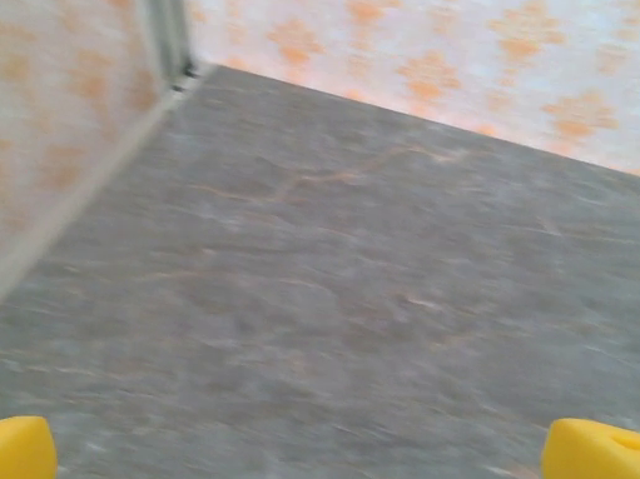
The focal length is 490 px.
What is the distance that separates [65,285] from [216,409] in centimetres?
15.4

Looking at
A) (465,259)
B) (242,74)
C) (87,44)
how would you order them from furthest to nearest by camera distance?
(242,74), (87,44), (465,259)

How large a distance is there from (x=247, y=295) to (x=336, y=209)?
0.112m

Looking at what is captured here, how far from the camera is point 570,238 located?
1.365 feet

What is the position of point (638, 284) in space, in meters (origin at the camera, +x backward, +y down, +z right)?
(-0.391, 0.035, 0.245)

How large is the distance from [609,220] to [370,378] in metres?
0.261

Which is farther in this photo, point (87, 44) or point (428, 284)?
point (87, 44)

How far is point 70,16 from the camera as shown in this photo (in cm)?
42.8

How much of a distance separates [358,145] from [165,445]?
313 mm

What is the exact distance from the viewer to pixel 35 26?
15.67 inches

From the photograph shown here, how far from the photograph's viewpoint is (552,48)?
1.413 feet

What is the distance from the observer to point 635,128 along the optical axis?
1.482 feet

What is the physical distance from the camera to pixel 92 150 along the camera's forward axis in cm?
50.8

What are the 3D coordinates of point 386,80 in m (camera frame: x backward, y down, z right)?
(-0.510, -0.161, 0.067)

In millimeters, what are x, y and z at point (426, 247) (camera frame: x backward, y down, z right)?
(-401, 6, 85)

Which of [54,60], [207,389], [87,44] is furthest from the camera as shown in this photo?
[87,44]

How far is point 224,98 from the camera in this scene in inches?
20.19

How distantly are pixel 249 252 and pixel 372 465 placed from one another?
0.594 feet

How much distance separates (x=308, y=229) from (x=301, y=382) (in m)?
0.132

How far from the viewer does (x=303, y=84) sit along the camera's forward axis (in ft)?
1.772

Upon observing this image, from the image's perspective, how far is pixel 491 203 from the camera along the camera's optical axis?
1.432ft

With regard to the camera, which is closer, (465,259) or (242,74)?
(465,259)

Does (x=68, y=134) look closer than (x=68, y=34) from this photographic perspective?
No
